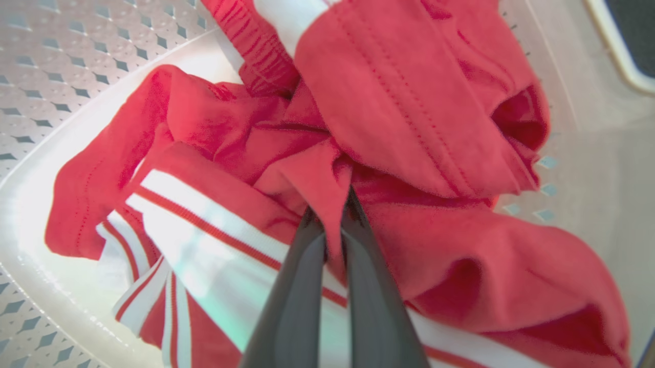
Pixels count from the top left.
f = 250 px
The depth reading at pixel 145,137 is 11.8 cm.
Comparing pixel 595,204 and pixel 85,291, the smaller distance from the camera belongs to pixel 595,204.
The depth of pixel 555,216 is 12.1 cm.
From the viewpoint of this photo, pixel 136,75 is 13.2 cm away.
